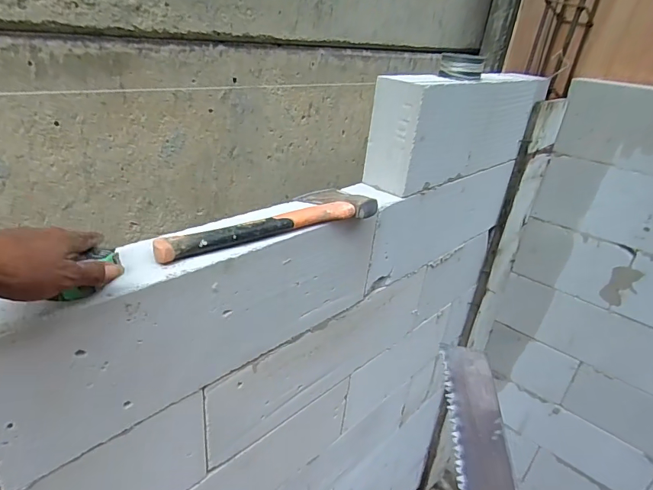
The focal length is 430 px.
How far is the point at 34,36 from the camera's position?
53.4cm

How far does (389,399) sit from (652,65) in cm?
109.9

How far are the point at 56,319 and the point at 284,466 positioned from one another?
0.626 metres

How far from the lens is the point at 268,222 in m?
0.588

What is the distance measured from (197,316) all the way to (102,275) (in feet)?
0.501

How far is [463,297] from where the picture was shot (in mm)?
1298

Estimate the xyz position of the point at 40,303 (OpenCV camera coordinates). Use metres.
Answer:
(-0.281, 0.058, 0.413)

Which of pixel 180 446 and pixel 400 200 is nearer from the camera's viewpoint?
pixel 180 446

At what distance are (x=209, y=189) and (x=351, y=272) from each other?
317 millimetres

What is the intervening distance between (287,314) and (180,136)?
358mm

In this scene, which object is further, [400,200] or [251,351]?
[400,200]

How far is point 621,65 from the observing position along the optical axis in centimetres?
115.3

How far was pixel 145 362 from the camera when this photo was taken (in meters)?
0.511

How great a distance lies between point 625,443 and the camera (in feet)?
4.531

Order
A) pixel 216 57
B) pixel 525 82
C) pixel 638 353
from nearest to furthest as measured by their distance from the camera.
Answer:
1. pixel 216 57
2. pixel 525 82
3. pixel 638 353

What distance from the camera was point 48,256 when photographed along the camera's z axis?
354 mm

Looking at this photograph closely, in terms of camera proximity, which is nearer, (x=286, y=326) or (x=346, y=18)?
(x=286, y=326)

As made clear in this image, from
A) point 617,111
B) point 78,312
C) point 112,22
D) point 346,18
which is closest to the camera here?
point 78,312

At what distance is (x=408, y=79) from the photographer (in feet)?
2.422

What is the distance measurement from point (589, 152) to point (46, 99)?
4.213 ft

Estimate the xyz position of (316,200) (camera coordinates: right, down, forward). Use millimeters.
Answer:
(-17, -76, 730)

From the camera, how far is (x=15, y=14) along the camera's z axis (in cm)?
50.9

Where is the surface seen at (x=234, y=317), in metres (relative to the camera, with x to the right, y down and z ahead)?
(-0.130, 0.103, 0.595)
